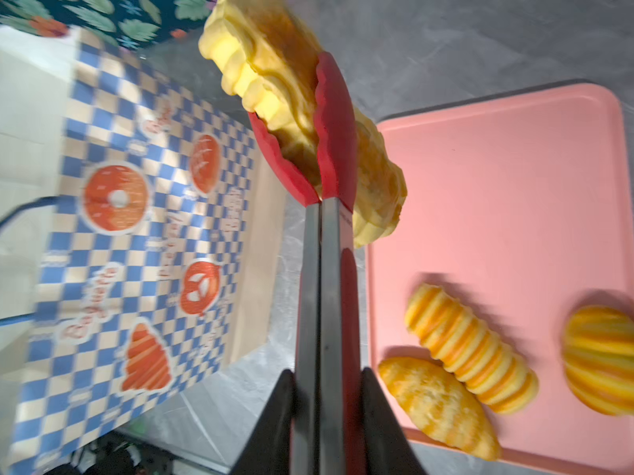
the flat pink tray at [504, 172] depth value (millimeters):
304
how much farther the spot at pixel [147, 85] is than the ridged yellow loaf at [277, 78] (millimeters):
81
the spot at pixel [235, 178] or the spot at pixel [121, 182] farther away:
spot at pixel [235, 178]
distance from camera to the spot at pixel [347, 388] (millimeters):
76
